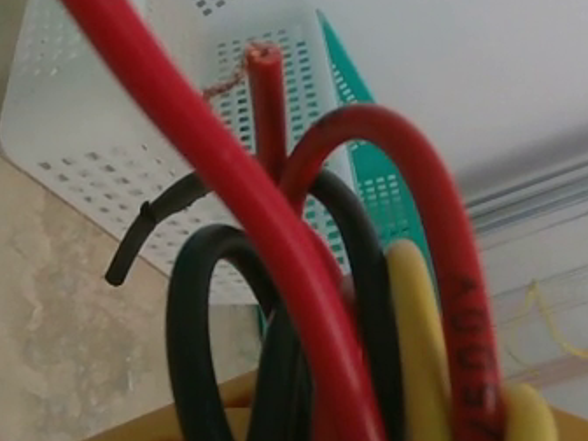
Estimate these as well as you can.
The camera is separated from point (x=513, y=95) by 90 centimetres.
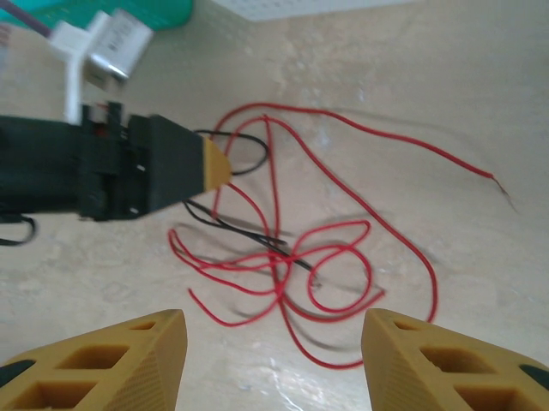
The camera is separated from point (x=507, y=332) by 20 centimetres.
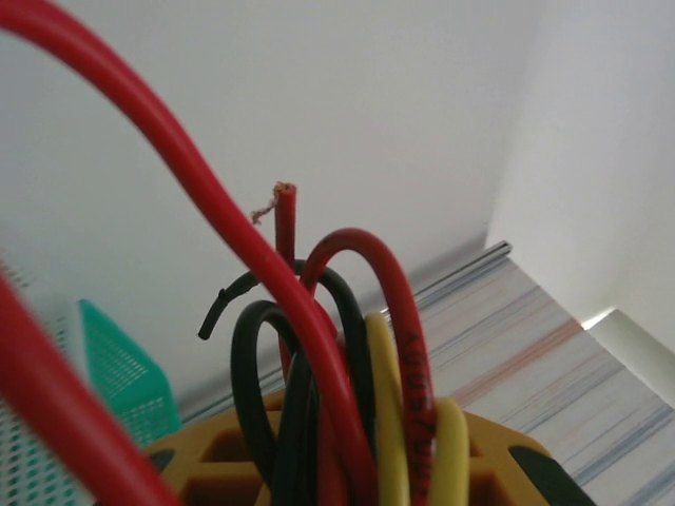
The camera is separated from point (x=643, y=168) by 131 centimetres.
